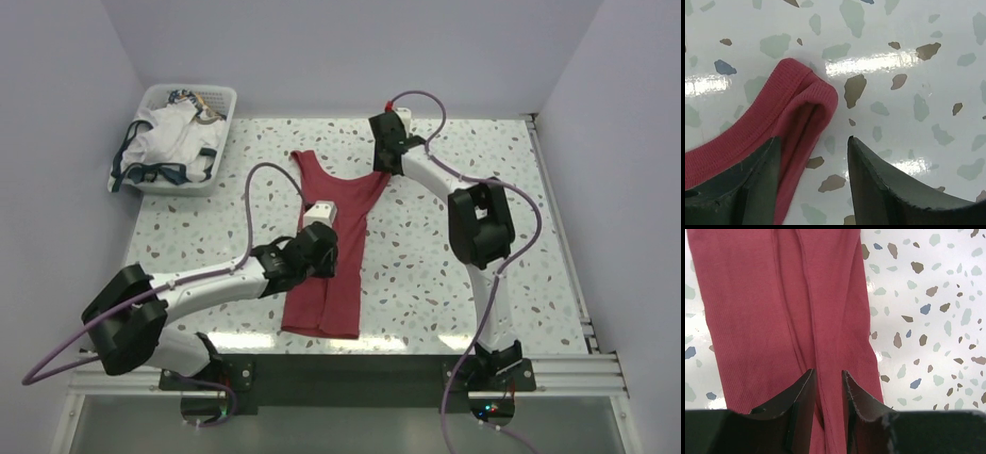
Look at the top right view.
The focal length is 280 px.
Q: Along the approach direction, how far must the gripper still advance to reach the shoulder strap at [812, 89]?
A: 1.7 inches
